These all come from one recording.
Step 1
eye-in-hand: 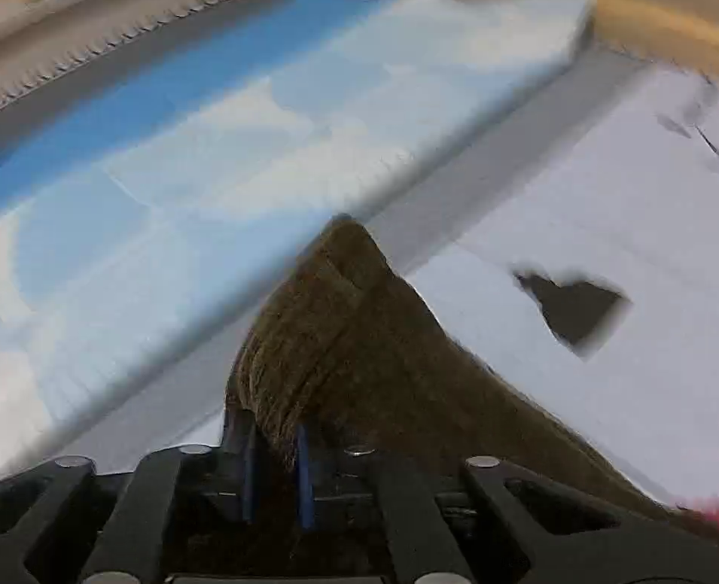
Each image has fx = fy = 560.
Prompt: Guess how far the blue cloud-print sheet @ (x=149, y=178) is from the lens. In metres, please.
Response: 0.471 m.

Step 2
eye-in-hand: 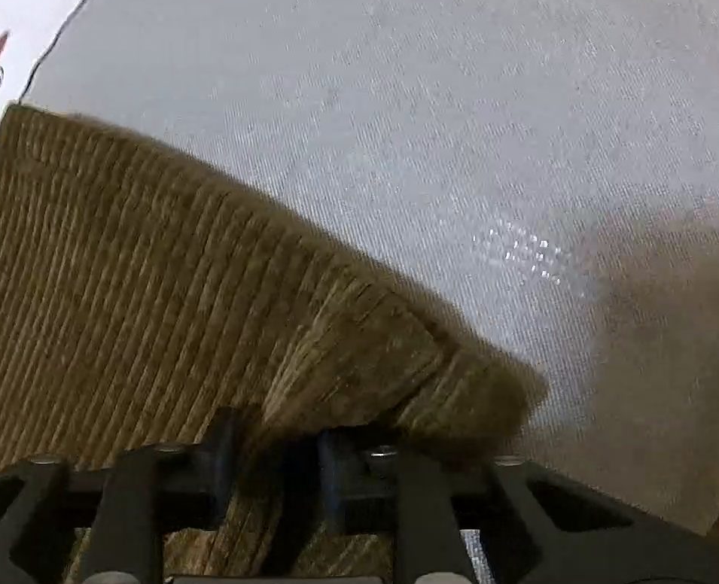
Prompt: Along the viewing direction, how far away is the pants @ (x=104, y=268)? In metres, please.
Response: 0.171 m.

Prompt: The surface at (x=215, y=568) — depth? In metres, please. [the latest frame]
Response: 0.139 m.

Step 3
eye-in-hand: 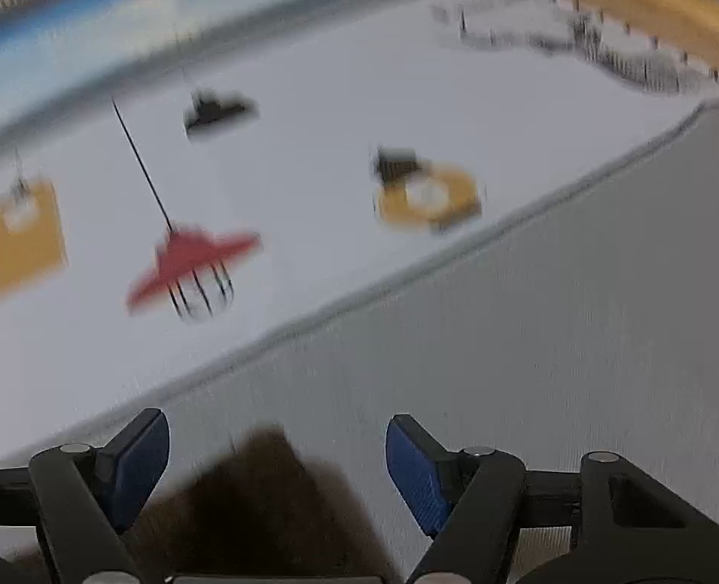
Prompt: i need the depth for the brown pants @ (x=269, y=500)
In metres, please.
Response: 0.204 m.

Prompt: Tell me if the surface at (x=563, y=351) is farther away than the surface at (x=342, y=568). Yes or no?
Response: Yes.

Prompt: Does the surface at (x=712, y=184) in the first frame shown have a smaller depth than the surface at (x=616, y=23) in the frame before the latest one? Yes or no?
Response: No.

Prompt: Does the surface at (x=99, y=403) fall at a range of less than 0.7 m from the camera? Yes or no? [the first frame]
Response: Yes.

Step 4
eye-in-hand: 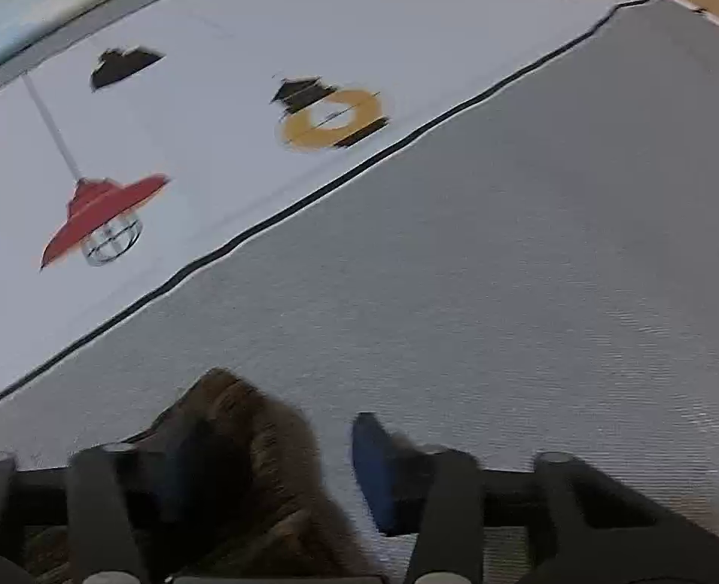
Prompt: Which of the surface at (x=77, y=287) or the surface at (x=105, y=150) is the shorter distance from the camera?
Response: The surface at (x=77, y=287).

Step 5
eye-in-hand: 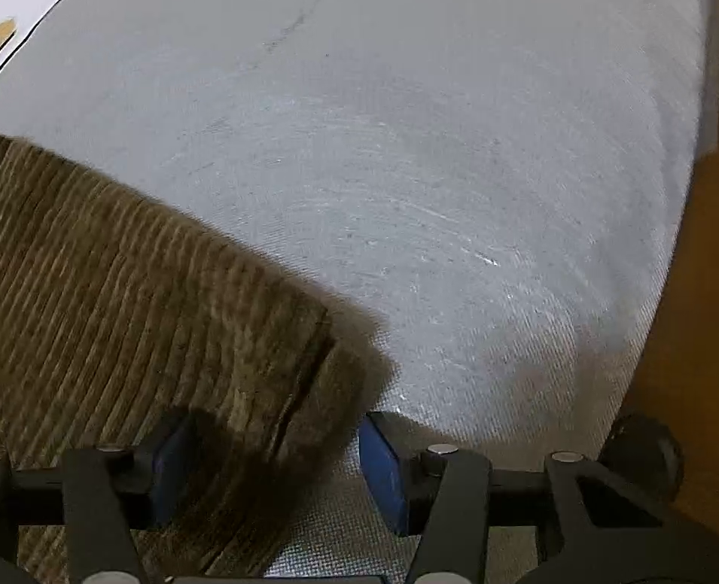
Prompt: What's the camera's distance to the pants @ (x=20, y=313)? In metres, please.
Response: 0.180 m.

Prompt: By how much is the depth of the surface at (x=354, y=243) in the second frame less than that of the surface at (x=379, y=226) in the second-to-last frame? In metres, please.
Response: 0.060 m.

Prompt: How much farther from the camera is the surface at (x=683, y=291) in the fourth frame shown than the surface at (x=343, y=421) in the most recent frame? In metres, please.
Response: 0.045 m.

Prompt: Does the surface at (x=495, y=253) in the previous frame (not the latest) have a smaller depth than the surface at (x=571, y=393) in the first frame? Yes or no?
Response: Yes.

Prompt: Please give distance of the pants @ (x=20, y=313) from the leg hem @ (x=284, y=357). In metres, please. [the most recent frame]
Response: 0.107 m.

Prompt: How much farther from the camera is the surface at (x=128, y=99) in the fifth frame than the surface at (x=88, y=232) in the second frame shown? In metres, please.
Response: 0.075 m.

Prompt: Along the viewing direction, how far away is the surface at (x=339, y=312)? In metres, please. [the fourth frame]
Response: 0.221 m.

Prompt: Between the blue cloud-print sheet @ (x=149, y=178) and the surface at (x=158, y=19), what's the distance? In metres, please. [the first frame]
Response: 0.608 m.

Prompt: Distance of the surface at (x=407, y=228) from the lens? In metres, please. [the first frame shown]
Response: 0.380 m.

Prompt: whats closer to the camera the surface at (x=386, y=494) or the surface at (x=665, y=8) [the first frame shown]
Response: The surface at (x=386, y=494).

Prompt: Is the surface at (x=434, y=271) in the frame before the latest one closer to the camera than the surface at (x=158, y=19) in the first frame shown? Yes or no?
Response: Yes.

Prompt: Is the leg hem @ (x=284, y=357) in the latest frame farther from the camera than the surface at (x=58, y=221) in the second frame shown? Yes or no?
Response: No.

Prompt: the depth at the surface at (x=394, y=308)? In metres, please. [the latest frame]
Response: 0.183 m.

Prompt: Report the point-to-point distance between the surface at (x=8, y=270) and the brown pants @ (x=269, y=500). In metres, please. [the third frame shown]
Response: 0.241 m.

